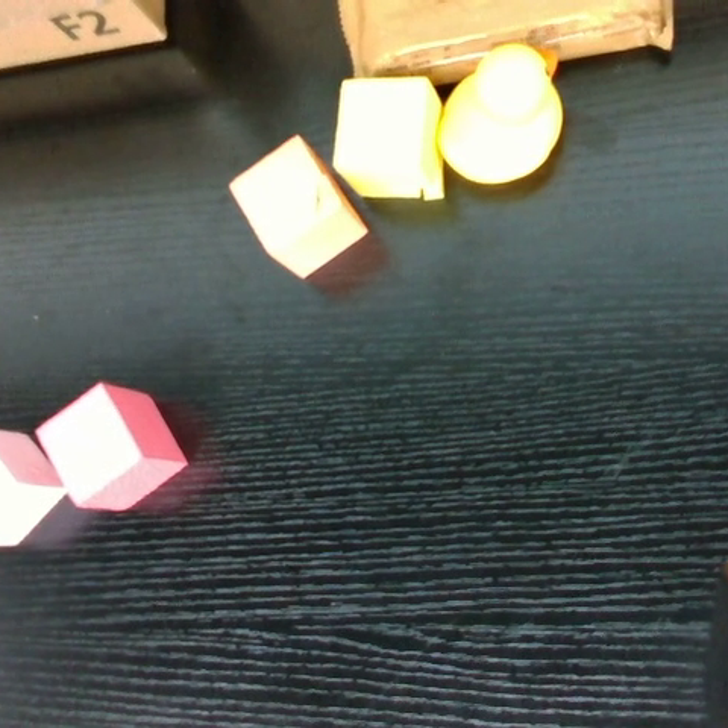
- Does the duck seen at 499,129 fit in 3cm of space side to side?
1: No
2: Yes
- 1
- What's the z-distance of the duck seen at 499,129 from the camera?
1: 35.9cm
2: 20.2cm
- 1
